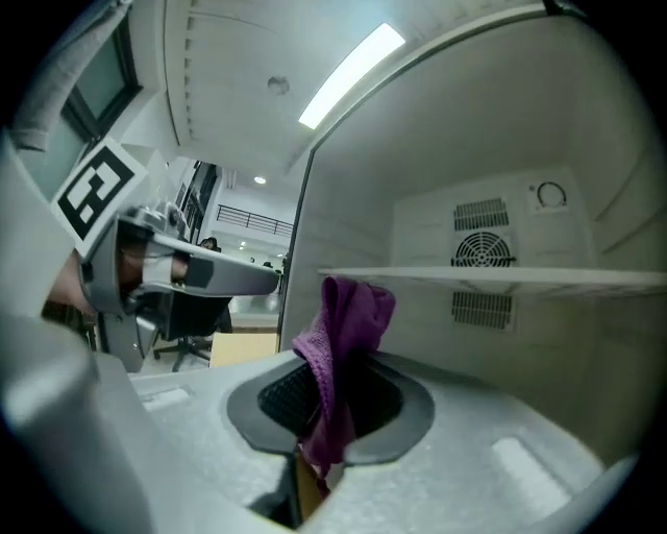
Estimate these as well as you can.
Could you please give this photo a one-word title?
Wiping

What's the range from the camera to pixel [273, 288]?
roughly 14.2 cm

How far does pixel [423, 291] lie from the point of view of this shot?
roughly 25.1 cm

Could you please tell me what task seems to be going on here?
Apparently wiping a fridge-like compartment with a cloth.

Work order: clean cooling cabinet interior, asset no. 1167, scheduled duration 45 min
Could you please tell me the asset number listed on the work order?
The asset number listed is 1167.

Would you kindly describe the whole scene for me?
A gripper holds a purple cloth in front of an open, white-walled compartment that looks like the inside of a refrigerator, with a shelf and vents on its back wall. To the left, another gripper-like device with a black-and-white square marker is visible. Behind it is a bright indoor room with ceiling lights and an office chair.

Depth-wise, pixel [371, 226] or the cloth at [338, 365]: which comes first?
the cloth at [338, 365]

